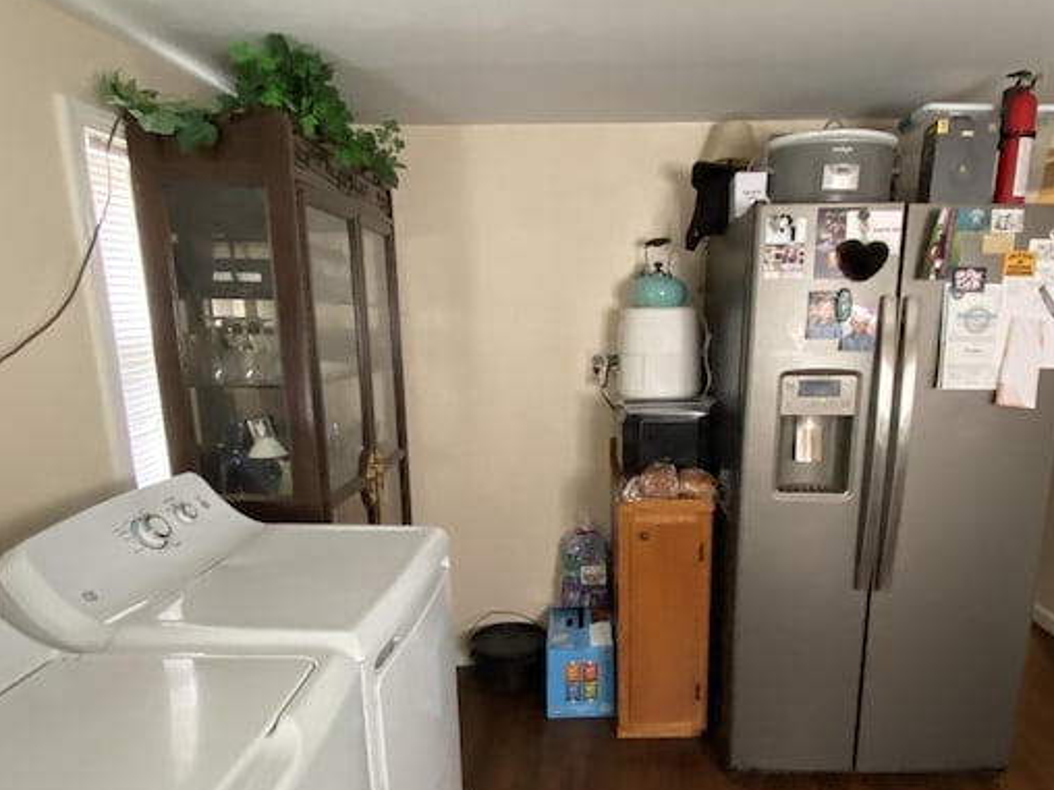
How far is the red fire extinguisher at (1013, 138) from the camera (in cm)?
185.6
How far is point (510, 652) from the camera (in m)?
2.76
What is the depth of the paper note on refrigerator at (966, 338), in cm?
193.6
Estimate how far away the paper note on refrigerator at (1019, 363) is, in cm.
193.6
